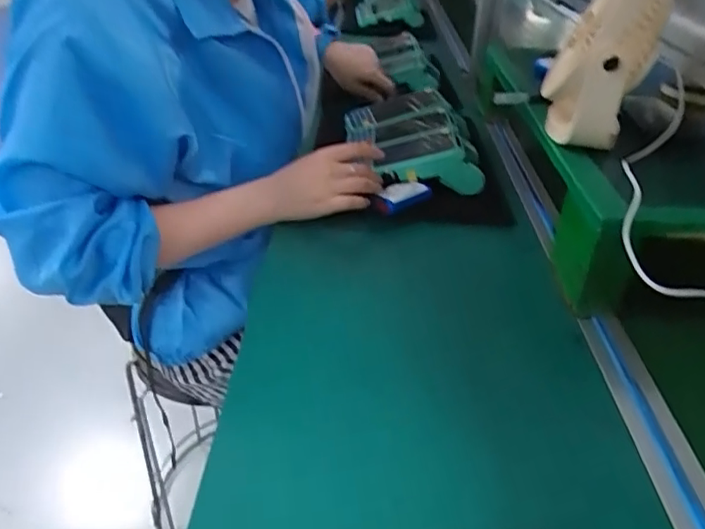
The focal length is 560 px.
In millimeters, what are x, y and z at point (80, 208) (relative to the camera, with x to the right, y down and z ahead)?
(-237, -49, 501)

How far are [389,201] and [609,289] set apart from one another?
0.246m

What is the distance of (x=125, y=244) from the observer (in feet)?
1.789

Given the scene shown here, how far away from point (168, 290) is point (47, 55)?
0.288m

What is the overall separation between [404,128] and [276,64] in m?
0.179

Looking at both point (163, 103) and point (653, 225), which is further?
point (163, 103)

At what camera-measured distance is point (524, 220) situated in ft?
2.015

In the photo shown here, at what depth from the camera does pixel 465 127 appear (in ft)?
2.411

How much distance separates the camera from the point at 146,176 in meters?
0.555

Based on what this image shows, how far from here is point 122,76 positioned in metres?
0.478

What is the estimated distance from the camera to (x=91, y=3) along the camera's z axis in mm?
425

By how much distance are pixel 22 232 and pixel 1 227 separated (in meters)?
0.022

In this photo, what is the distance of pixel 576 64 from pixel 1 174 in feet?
1.686

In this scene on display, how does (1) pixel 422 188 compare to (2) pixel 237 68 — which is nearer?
(2) pixel 237 68

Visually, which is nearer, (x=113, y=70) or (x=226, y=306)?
(x=113, y=70)

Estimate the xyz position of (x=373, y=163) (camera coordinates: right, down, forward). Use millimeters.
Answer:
(24, -113, 618)

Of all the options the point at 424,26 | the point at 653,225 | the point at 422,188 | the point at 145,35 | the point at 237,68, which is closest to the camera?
the point at 653,225

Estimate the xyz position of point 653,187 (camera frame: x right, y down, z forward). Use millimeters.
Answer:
(313, -80, 564)

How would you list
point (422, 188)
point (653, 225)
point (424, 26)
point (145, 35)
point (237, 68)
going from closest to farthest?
1. point (653, 225)
2. point (145, 35)
3. point (237, 68)
4. point (422, 188)
5. point (424, 26)

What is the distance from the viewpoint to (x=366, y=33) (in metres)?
1.088

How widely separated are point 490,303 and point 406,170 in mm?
178

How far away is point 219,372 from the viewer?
701 millimetres

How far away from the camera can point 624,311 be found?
1.634ft
